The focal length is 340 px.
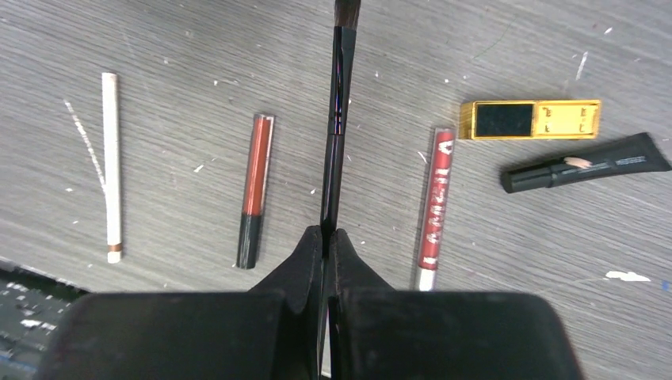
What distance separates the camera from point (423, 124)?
225 mm

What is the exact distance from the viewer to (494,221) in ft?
0.770

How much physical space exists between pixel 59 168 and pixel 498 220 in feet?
0.999

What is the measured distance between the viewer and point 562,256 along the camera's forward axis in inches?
9.38

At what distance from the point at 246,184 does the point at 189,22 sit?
4.28 inches

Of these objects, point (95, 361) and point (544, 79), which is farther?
point (544, 79)

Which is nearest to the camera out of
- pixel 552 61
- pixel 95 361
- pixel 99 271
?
pixel 95 361

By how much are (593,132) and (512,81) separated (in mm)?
56

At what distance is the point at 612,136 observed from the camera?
8.81 inches

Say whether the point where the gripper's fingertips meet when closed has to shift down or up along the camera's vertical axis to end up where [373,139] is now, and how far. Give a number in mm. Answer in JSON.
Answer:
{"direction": "up", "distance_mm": 54}

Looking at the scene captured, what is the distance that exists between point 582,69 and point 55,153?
1.161 feet

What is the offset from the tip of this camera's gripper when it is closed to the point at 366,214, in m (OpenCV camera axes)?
(0.027, -0.004, 0.086)

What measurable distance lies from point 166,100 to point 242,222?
9.5 centimetres

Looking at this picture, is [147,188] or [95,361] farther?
[147,188]

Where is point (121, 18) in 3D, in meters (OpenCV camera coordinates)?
(-0.134, -0.112, 0.216)

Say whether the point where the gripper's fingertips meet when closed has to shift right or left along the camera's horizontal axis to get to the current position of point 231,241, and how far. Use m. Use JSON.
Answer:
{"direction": "left", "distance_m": 0.067}

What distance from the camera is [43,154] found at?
0.762ft

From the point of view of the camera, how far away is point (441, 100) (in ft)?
0.727

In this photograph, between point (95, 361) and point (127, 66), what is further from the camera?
point (127, 66)

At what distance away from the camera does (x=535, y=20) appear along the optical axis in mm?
212

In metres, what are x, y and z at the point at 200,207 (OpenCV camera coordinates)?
(-0.091, 0.009, 0.237)

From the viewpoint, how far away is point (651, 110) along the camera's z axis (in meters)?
0.220

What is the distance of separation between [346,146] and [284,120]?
4.5 centimetres

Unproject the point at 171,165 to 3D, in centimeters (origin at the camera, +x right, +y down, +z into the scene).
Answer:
(-10.9, -1.9, 23.2)

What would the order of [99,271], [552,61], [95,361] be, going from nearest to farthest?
[95,361], [552,61], [99,271]

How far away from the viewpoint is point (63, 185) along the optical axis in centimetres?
23.6

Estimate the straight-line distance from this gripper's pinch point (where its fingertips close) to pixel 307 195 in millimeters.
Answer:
87
